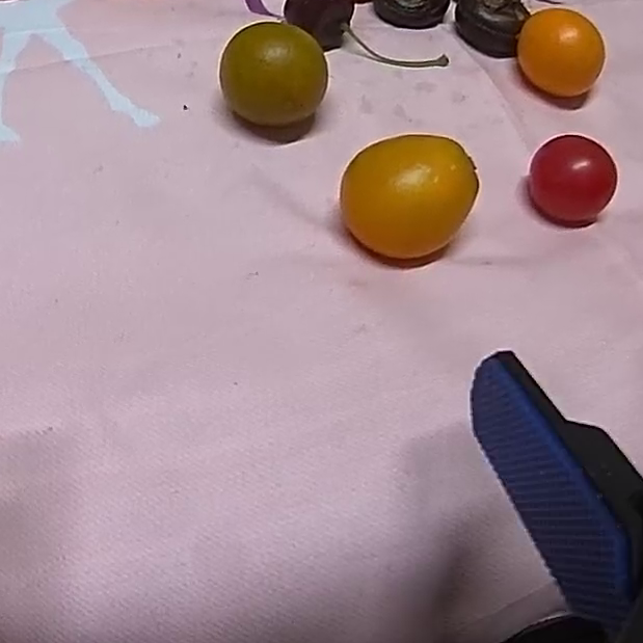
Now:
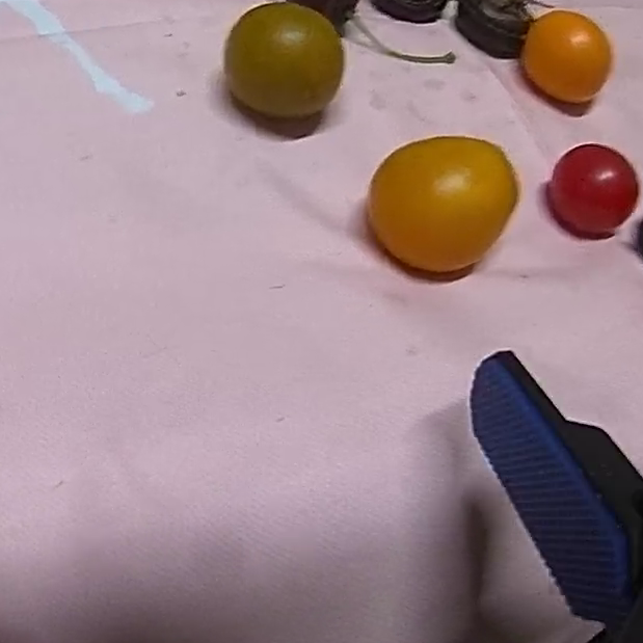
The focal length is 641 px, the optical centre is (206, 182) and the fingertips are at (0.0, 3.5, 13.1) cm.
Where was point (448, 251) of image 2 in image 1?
[408, 240]
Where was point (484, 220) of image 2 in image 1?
[442, 211]
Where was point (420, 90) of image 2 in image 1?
[410, 94]
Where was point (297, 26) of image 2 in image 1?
[280, 43]
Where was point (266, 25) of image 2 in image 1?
[251, 44]
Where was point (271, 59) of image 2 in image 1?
[255, 75]
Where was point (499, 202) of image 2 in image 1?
[457, 194]
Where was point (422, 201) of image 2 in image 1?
[383, 195]
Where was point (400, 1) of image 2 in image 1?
[399, 10]
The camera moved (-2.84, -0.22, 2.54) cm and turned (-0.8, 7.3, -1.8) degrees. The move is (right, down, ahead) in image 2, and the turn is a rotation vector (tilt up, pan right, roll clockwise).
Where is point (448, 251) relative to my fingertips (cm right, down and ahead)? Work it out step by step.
In image 1: (408, 240)
Lens distortion: noticeable, but triangulation still works here
With the camera's turn undone = (408, 240) rotated by (0.8, -7.3, 1.8) degrees = (319, 234)
Shift in x = 319 - 448 = -129 px
Pixels from centre = 319 - 206 = 113 px
Depth = (focal length × move right - pixels from centre × move ahead) / shift = (641 × (-2.84) - 113 × 2.54) / (-129) = (-1820.44 - 287.02) / (-129) = -2107.46 / (-129) = 16.3 cm
Right of the camera ≈ 6.5 cm
Down from the camera ≈ 1.9 cm
Offset = (right, down, depth) - fingertips = (6.5, 1.9, 16.3) - (0.0, 3.5, 13.1) = (6.5, -1.6, 3.2) cm
Would closing now pinch that exact spot? no
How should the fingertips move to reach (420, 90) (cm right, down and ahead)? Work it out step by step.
In image 1: (410, 94)
Lens distortion: small
With the camera's turn undone = (410, 94) rotated by (0.8, -7.3, 1.8) degrees = (326, 93)
Shift in x = 326 - 420 = -94 px
Pixels from centre = 326 - 206 = 120 px
Depth = (focal length × move right - pixels from centre × move ahead) / shift = (641 × (-2.84) - 120 × 2.54) / (-94) = (-1820.44 - 304.8) / (-94) = -2125.24 / (-94) = 22.6 cm
Right of the camera ≈ 7.9 cm
Down from the camera ≈ -3.4 cm
Offset = (right, down, depth) - fingertips = (7.9, -3.4, 22.6) - (0.0, 3.5, 13.1) = (7.9, -6.9, 9.5) cm
Would closing now pinch that exact spot? no
